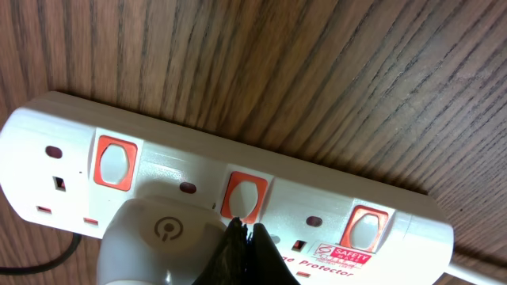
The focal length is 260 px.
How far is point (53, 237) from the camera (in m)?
0.174
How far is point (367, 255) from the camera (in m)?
0.115
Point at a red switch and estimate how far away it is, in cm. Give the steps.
Pixel: (247, 187)
Endpoints: (225, 192), (261, 202)
Span in pixels = √((261 − 225)² + (202 − 192)²) = 37 px
True span ≈ 1.5 cm
Distance from the camera = focal length × true span / span in pixels = 260 × 1.5 / 37 = 10.5 cm
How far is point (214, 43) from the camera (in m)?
0.096
